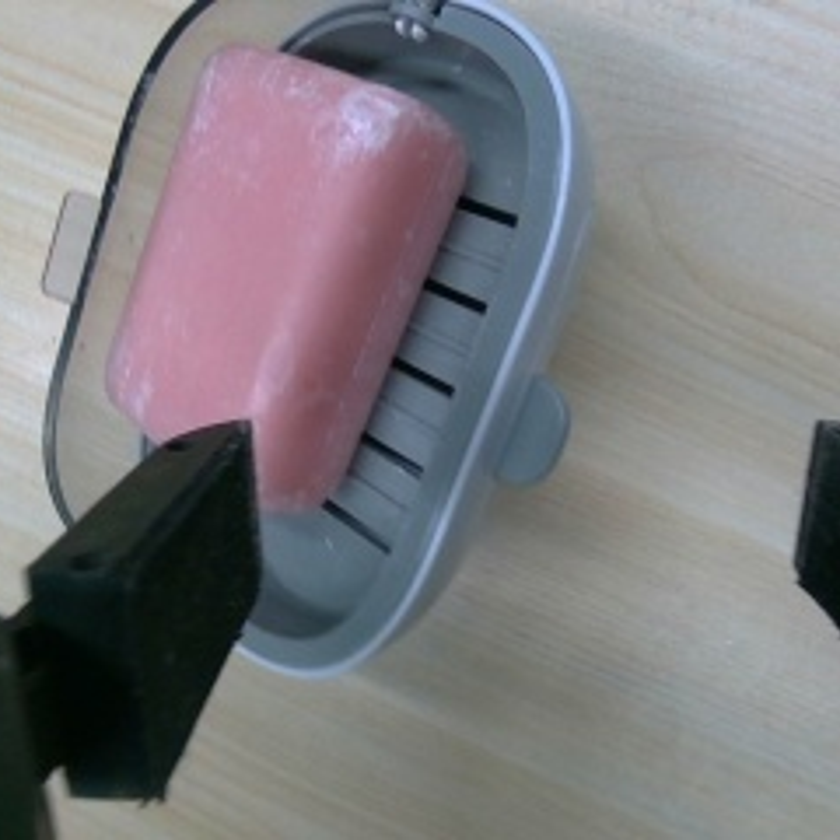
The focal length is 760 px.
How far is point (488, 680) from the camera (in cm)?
19.9
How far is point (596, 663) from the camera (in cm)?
19.4
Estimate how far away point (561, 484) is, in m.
0.189
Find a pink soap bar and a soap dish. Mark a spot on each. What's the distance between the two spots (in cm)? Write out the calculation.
Pink soap bar: pixel (320, 166), depth: about 14.3 cm
Soap dish: pixel (467, 425), depth: about 14.6 cm
Difference across the image: about 5.6 cm
Depth difference = 14.6 - 14.3 = 0.3 cm
Total distance = sqrt(difference across the image^2 + depth difference^2) = sqrt(5.6^2 + 0.3^2) = 5.6 cm
